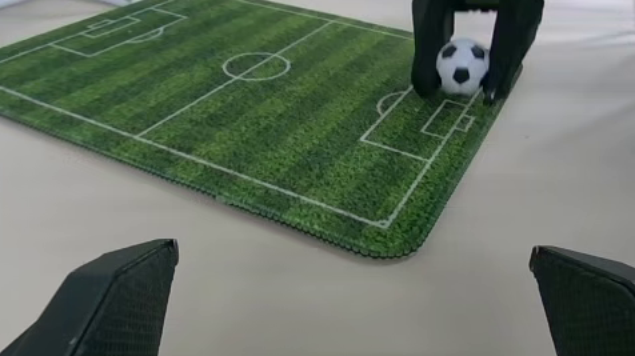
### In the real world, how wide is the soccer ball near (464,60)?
roughly 2.2 cm

